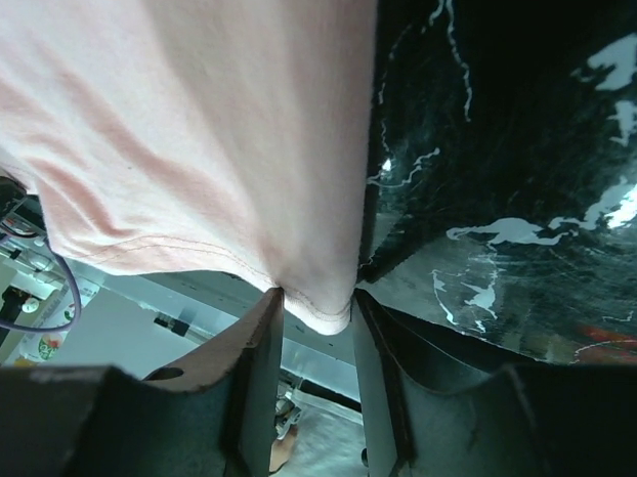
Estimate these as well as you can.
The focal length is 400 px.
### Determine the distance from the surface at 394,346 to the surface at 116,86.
roughly 7.9 cm

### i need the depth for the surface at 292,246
roughly 10.8 cm

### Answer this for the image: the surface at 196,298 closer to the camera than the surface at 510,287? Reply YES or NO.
NO

